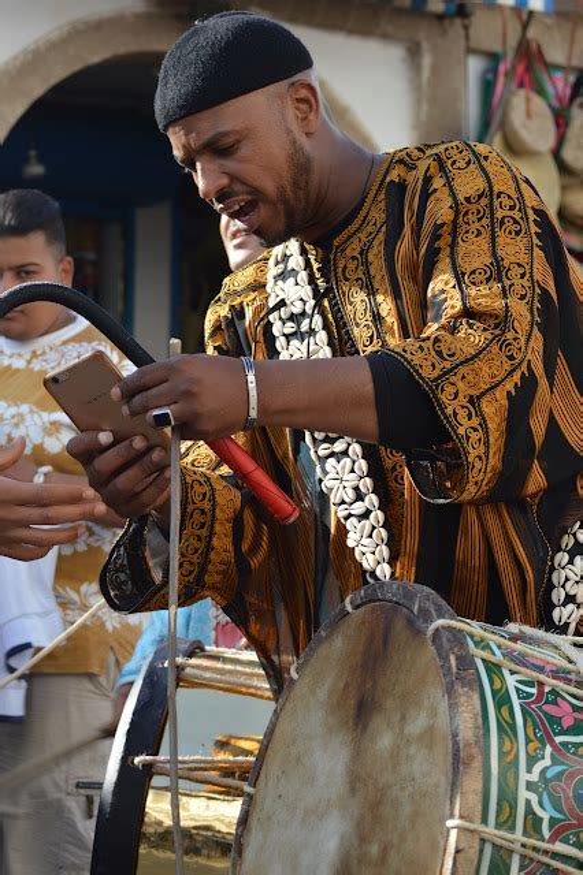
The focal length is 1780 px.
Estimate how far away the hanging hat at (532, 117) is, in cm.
839.1
